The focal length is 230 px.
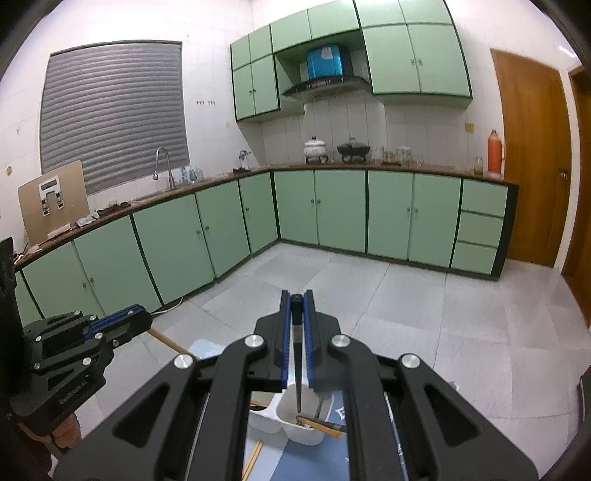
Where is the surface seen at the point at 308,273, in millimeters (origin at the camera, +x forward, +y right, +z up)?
(1793, 99, -247)

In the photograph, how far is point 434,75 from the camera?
3.472 feet

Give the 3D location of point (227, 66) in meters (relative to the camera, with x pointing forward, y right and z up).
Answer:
(1.946, -0.797, 2.029)

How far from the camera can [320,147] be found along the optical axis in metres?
1.996

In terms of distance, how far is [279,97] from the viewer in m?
1.876

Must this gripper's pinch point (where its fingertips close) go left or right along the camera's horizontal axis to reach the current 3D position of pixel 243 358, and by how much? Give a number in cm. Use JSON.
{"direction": "left", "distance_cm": 1.9}

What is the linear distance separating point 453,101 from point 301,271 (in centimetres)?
188.9

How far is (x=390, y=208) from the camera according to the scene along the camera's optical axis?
63.53 inches

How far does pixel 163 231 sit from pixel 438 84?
2183mm

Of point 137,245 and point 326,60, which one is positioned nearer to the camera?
point 137,245

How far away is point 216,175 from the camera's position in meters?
2.216

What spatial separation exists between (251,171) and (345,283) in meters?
1.272

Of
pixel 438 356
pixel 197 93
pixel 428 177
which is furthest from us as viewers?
pixel 197 93

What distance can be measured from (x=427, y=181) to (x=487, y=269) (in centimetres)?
83.8

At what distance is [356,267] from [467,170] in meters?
1.225

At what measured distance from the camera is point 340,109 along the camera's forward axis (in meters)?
2.004

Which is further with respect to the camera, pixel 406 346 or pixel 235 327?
pixel 235 327

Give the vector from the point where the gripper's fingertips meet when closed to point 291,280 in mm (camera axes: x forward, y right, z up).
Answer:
(1585, -42, -257)

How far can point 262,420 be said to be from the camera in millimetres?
270

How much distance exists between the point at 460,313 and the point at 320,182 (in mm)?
1494

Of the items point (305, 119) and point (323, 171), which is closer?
point (323, 171)

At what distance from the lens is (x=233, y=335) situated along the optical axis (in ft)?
3.963

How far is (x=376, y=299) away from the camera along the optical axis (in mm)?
1390

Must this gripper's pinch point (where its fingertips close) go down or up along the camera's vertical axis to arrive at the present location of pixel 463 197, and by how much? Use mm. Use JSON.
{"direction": "up", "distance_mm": 347}

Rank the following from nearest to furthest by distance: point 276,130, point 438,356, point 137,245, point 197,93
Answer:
point 438,356 → point 137,245 → point 197,93 → point 276,130

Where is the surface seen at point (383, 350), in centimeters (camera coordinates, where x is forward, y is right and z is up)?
(100.2, 44.6, -55.1)

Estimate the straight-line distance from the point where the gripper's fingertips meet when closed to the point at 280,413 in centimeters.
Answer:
23.8
